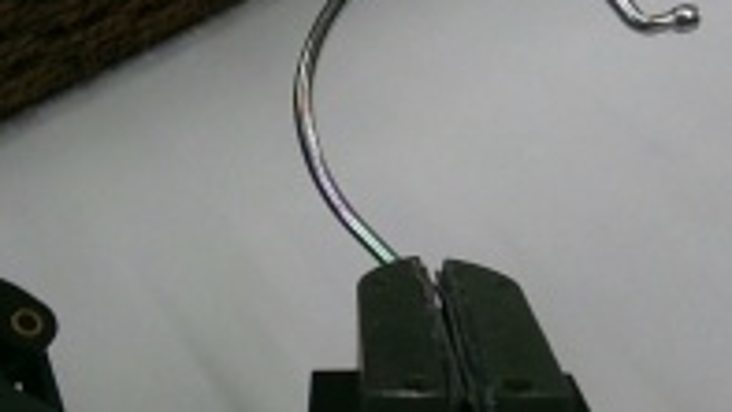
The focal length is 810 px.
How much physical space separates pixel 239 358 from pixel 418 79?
0.108m

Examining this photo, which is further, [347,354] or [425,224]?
[425,224]

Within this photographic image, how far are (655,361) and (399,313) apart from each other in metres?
0.125

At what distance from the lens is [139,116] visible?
258 millimetres

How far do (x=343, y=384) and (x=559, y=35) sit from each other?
0.207 metres

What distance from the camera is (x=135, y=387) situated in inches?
7.75

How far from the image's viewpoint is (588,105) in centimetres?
24.5

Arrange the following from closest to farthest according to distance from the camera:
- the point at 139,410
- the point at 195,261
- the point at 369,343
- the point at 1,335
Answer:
the point at 369,343 → the point at 1,335 → the point at 139,410 → the point at 195,261

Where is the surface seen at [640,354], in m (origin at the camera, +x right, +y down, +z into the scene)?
(0.066, 0.036, 0.191)

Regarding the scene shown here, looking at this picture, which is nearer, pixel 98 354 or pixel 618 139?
pixel 98 354

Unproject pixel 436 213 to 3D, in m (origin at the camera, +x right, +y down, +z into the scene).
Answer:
(0.019, 0.002, 0.224)

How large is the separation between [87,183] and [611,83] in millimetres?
160

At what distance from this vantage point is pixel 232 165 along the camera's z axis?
0.791 feet

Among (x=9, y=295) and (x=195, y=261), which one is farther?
(x=195, y=261)

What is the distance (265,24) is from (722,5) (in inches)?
5.91

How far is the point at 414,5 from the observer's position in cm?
28.0

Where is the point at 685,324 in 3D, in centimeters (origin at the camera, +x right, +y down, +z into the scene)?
(7.8, 2.9, 19.6)

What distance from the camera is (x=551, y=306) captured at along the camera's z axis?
0.202 meters

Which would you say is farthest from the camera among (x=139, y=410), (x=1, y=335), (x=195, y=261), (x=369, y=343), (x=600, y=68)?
(x=600, y=68)

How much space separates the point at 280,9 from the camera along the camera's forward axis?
0.286m

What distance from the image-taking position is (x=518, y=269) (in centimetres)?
21.0

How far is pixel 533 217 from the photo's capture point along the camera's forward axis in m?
0.220

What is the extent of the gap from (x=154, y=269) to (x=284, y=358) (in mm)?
48
